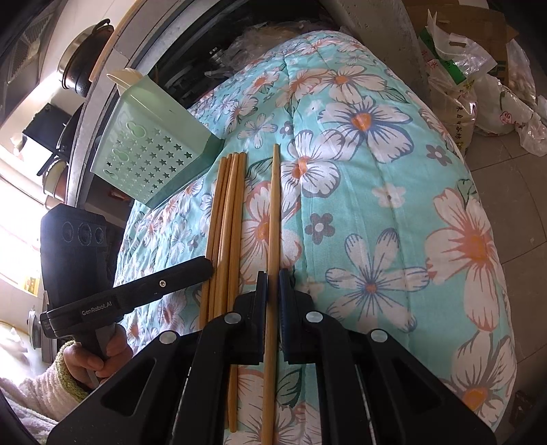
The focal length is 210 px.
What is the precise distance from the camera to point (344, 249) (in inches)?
3.85

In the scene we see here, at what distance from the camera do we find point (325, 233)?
0.108 metres

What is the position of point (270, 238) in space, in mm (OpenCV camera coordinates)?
(0, 8, 133)

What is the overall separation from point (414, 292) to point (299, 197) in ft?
0.285

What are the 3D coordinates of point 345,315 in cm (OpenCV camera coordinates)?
(3.3, 4.0, 8.5)

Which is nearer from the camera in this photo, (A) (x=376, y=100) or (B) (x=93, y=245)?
(A) (x=376, y=100)

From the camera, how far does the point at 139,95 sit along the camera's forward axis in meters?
0.160

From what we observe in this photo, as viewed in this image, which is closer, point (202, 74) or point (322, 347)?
point (322, 347)

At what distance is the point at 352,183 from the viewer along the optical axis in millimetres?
108

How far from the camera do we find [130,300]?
112 mm

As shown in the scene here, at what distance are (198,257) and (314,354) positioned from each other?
0.116 meters

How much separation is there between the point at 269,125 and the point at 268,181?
0.066m

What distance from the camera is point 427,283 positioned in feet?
0.227

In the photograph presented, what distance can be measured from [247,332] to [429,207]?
0.328 ft

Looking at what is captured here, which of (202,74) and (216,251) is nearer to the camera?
(216,251)

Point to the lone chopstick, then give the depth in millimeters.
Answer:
[274,205], 141 millimeters

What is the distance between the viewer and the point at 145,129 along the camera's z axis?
0.617ft

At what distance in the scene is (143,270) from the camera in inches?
10.85
